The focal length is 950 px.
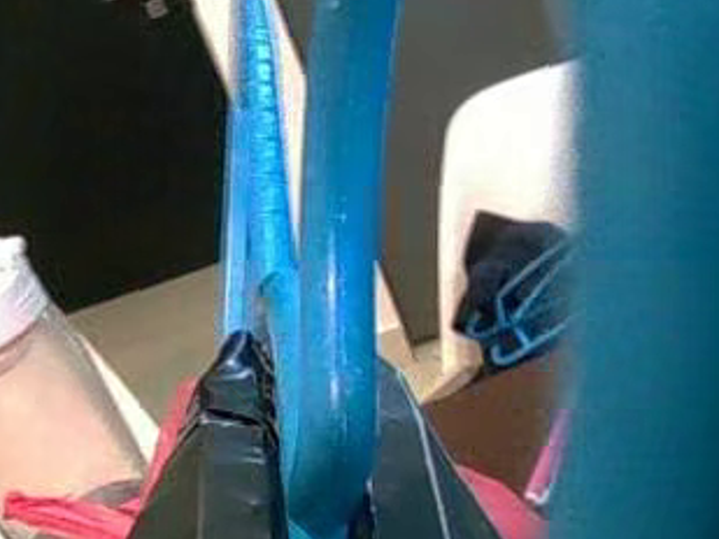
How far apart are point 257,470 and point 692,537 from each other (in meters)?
0.04

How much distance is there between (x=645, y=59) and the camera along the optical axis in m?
0.04

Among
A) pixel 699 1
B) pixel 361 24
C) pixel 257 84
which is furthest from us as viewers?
pixel 257 84

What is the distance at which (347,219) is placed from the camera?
0.235 feet

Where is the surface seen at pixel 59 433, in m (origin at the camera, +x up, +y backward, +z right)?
(-0.072, -0.404, -0.132)

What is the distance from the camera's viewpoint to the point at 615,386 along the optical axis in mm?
48

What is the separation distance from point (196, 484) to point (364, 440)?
0.56 inches

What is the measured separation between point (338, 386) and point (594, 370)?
0.087 ft

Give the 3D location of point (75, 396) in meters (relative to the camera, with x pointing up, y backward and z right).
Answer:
(-0.057, -0.415, -0.128)

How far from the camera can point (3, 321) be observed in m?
0.39

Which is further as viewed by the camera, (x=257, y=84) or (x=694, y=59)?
(x=257, y=84)

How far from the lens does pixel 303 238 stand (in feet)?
0.24

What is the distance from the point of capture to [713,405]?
4.7cm

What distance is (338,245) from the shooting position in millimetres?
72

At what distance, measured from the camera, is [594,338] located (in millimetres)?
49

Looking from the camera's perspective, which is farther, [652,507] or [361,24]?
[361,24]
